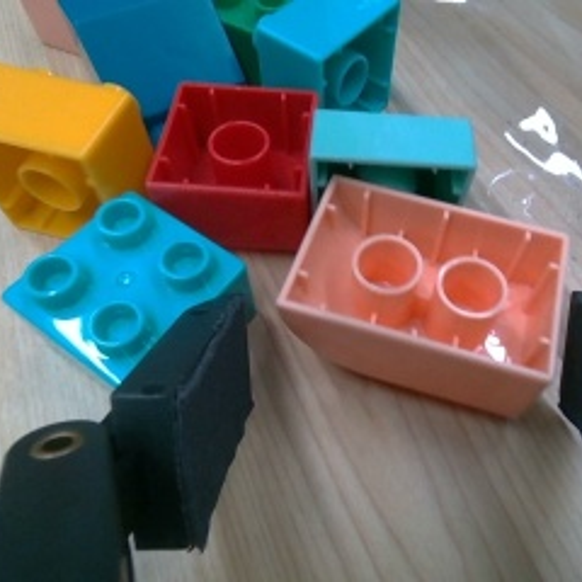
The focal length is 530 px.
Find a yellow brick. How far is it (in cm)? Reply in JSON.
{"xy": [42, 146], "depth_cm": 9.7}
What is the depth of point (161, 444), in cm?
6.1
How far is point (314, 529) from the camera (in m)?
0.094
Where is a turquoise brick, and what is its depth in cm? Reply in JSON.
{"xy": [122, 297], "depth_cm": 9.4}
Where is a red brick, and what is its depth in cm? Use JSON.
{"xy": [238, 163], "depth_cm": 10.8}
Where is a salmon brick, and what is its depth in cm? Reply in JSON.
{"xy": [430, 306], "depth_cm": 10.0}
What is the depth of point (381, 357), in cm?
9.8
